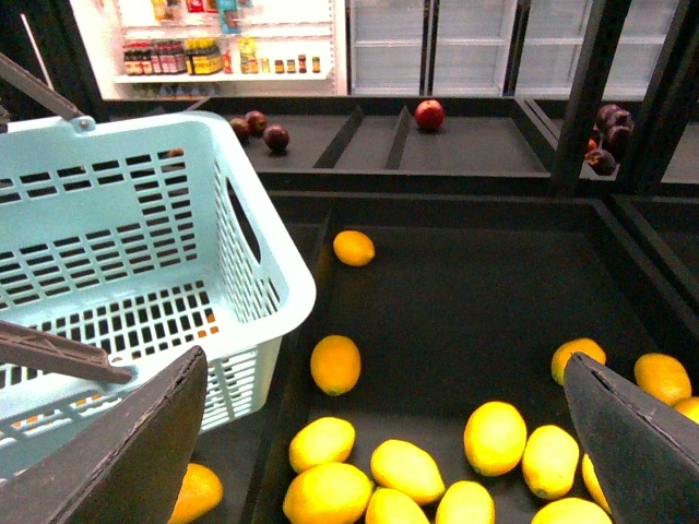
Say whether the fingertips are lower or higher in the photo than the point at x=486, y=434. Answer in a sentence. The fingertips are higher in the photo.
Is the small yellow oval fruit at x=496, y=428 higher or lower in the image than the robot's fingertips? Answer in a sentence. In the image, the small yellow oval fruit at x=496, y=428 appears lower than the robot's fingertips.
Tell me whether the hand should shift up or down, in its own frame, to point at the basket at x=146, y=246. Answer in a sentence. It's down.
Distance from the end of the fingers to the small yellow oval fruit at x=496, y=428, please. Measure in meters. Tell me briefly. My estimate: 0.446 m.
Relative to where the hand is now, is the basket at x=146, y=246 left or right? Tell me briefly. Hmm, left.
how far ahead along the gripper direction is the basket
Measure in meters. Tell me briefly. Around 0.352 m forward.
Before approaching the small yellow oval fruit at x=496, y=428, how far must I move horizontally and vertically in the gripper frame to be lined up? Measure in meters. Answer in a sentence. It's 0.156 m right and 0.331 m down.
